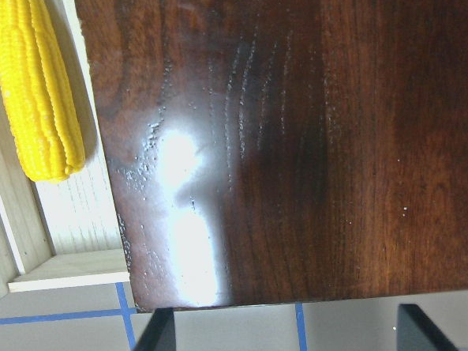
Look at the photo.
Input: How far are the pincers' tips from the corn at [39, 94] (centimetres)? Number only.
Output: 24.6
